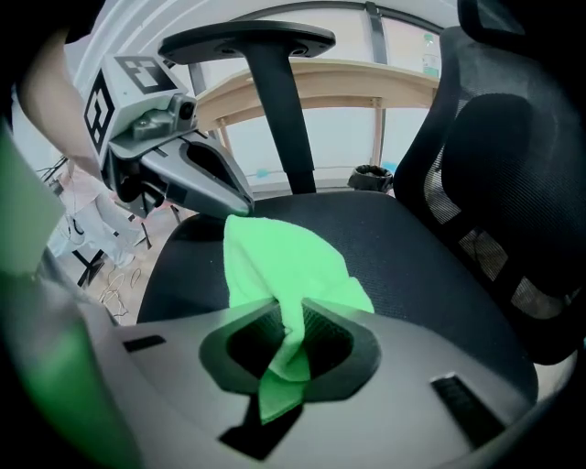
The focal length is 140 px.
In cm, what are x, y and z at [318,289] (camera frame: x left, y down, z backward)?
(-2.3, 5.1, -11.6)

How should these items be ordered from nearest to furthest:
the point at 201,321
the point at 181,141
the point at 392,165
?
the point at 201,321 → the point at 181,141 → the point at 392,165

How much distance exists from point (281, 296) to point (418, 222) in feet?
0.849

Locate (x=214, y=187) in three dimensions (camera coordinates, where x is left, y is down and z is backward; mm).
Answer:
(62, -35, -100)

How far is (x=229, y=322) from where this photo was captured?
0.200ft

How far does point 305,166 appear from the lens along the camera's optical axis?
0.756ft

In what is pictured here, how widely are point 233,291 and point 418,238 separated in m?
0.252

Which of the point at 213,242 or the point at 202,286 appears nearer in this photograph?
the point at 202,286

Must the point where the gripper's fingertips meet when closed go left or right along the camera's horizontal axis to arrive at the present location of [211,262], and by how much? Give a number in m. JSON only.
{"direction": "left", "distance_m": 0.081}

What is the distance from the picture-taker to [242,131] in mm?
1231

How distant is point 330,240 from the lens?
0.521ft

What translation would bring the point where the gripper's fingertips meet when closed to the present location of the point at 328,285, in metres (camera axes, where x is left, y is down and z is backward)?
(-0.040, -0.004, -0.013)

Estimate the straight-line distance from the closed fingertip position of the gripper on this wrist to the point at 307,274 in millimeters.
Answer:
28

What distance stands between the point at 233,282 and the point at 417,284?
19.3 cm

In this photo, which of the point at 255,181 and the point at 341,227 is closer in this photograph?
the point at 341,227

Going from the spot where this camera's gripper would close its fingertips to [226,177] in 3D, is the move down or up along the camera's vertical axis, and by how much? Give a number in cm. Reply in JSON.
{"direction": "up", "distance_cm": 10.6}

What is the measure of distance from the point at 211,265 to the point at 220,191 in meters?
0.080

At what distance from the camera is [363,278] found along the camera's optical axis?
0.125m

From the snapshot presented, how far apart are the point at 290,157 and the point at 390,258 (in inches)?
8.37

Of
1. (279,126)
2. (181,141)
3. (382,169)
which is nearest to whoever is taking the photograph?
(181,141)

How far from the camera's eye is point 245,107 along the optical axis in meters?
0.346

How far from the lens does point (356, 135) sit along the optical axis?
115.8 centimetres

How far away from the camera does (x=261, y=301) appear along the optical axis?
0.097 m

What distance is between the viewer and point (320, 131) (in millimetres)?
1210

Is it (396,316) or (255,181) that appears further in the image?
(255,181)

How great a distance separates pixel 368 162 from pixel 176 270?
1.763 metres

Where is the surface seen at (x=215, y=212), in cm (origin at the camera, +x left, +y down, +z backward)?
(6.5, -1.6, -10.8)
